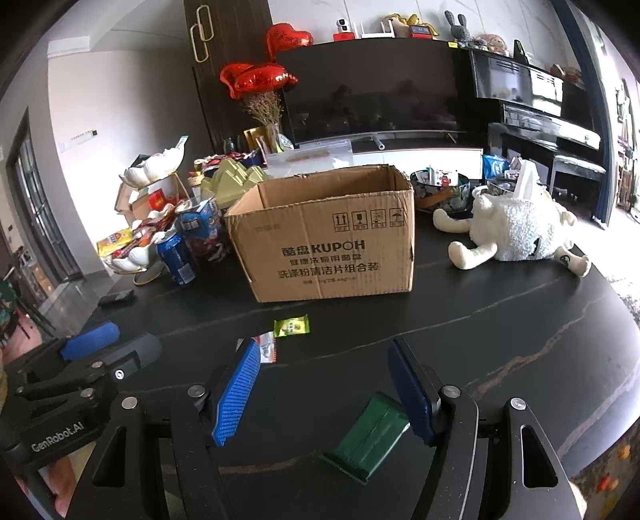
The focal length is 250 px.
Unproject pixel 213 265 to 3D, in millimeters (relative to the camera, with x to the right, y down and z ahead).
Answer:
(-241, -22, 503)

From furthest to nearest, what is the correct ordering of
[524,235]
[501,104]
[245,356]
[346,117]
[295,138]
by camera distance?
[295,138] → [346,117] → [501,104] → [524,235] → [245,356]

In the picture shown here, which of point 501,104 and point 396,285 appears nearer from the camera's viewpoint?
point 396,285

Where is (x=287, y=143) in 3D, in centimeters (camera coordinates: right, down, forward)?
(-24.5, -88.6, 147.7)

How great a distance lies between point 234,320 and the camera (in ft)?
1.180

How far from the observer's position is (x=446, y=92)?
3.823 ft

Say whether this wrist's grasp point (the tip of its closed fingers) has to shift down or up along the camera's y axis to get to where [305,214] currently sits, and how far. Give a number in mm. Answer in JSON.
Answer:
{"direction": "up", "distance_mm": 106}

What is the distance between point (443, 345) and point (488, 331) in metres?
0.069

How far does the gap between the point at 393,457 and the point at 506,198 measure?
0.423 m

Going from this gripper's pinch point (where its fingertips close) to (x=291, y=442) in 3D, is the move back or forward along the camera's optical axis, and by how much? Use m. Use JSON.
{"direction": "forward", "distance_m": 0.077}

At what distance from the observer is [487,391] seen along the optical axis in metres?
0.201

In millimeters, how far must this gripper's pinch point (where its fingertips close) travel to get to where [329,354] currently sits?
168

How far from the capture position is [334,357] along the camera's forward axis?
28.2 cm

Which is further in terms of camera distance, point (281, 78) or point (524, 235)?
point (281, 78)

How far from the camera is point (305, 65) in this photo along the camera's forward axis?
115.4 cm

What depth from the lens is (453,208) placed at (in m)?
0.477

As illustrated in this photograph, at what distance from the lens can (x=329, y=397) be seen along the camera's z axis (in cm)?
24.2

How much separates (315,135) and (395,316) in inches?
61.23

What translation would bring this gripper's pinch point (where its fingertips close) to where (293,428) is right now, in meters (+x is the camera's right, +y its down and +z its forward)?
(-0.033, 0.122, 0.090)

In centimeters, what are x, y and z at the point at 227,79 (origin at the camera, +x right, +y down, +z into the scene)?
(-65.5, -132.8, 117.6)

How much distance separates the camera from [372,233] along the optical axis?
282 millimetres

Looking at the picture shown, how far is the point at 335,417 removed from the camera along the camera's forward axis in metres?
0.222

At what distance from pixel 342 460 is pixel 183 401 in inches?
7.04

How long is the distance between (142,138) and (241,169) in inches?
100.46

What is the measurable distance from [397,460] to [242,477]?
0.502 ft

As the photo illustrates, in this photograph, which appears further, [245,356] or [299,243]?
[299,243]

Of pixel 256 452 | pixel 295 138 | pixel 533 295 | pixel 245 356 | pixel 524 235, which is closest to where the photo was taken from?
pixel 245 356
